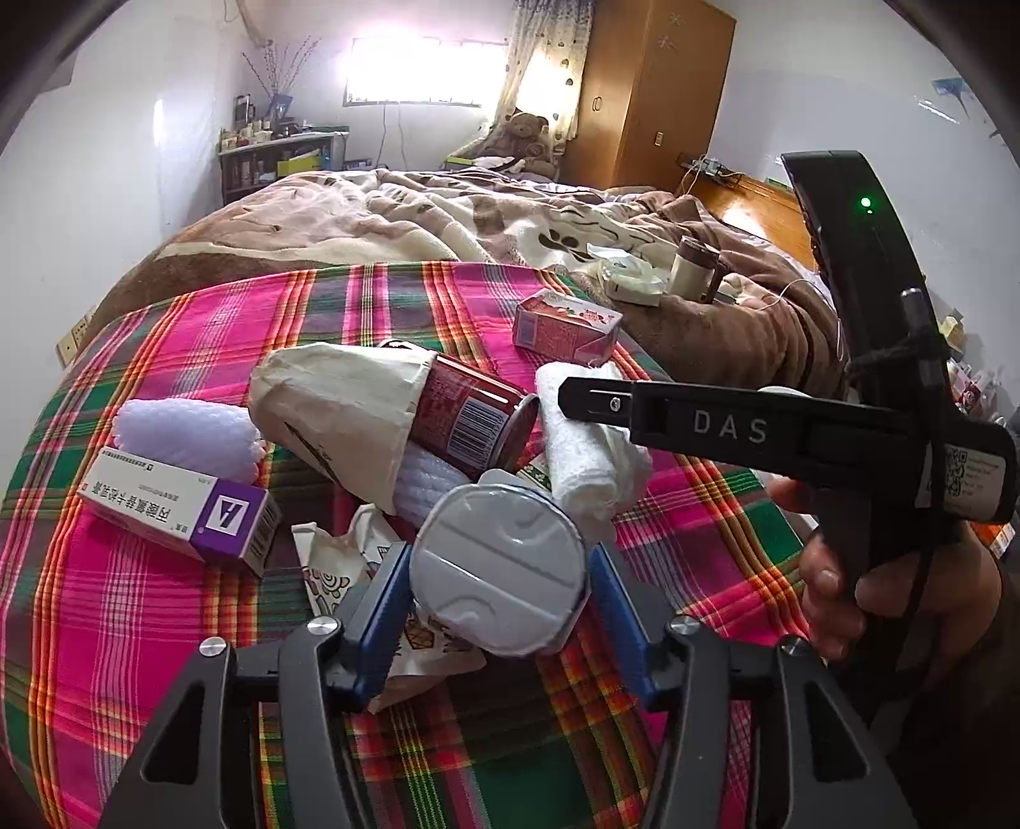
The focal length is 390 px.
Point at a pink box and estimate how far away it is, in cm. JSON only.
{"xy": [558, 326], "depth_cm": 26.4}
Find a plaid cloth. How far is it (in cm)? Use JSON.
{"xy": [536, 743], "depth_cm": 11.3}
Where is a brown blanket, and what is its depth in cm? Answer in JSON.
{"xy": [310, 220], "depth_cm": 62.2}
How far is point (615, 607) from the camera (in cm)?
9.1
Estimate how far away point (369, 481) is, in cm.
14.9
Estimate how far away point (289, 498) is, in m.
0.170
